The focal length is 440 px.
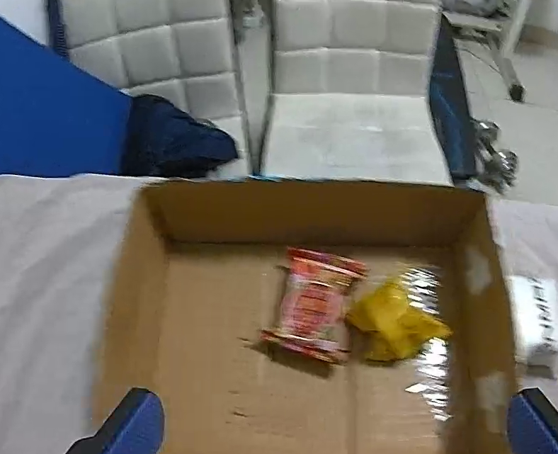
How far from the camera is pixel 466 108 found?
142.3cm

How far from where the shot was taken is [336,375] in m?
0.40

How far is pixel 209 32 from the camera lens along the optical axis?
0.87 metres

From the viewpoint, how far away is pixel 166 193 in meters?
0.41

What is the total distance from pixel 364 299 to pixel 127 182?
1.098 ft

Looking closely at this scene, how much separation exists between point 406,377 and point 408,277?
0.353 ft

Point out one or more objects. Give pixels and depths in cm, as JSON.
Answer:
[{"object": "white pack", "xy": [539, 316], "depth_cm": 36.6}]

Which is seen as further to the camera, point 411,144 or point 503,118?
point 503,118

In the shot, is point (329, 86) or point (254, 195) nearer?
point (254, 195)

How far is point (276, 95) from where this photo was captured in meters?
1.07

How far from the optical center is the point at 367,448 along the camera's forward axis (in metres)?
0.36

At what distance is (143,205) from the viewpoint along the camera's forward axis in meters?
0.41

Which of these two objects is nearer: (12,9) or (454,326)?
(454,326)

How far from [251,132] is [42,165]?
1.685 feet

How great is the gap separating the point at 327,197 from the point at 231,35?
642 mm

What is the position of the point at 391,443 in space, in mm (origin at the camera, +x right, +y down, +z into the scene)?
(100, 199, 358)

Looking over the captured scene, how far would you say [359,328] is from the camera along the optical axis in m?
0.42

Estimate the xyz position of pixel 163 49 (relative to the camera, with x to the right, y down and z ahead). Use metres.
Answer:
(-0.261, -0.391, 0.887)
